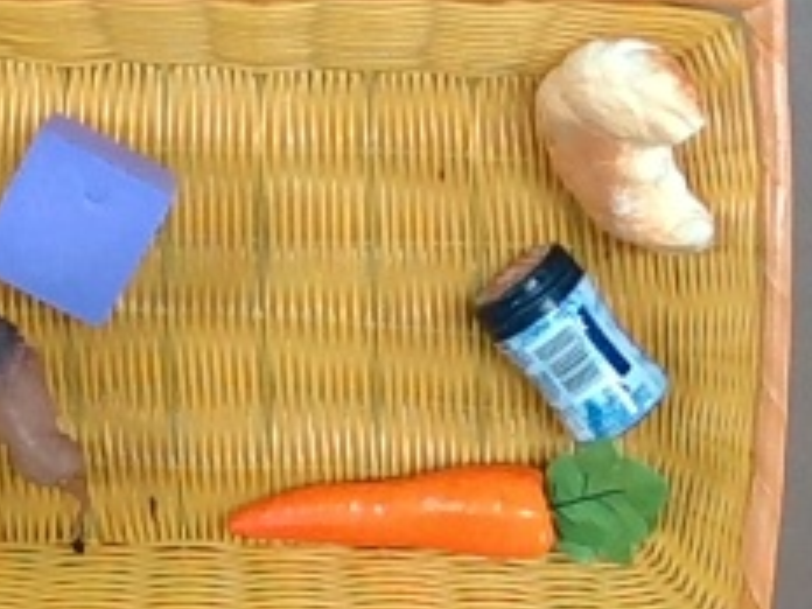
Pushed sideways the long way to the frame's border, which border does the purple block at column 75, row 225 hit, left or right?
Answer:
right
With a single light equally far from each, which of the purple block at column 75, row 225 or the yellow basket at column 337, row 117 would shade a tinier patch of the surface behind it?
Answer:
the purple block
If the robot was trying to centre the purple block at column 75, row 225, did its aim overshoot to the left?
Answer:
no
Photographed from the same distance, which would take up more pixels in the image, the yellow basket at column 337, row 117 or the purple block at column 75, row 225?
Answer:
the yellow basket
